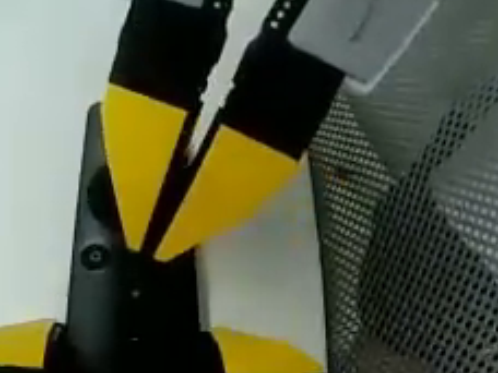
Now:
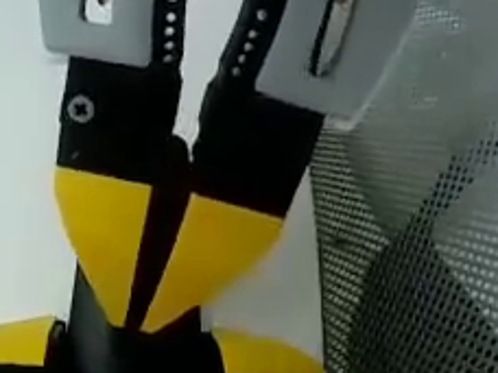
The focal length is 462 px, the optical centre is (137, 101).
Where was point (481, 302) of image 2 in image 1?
[480, 253]
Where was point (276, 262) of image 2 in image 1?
[272, 220]
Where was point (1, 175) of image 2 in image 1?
out of view
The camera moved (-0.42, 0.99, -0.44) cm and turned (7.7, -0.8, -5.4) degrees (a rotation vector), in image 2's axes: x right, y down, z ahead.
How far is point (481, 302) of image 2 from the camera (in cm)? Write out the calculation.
In image 1: (480, 253)
Lens distortion: too large to triangulate
Estimated depth ≈ 11.4 cm
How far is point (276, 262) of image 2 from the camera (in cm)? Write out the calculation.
In image 1: (272, 220)
Lens distortion: too large to triangulate
Estimated depth ≈ 15.3 cm
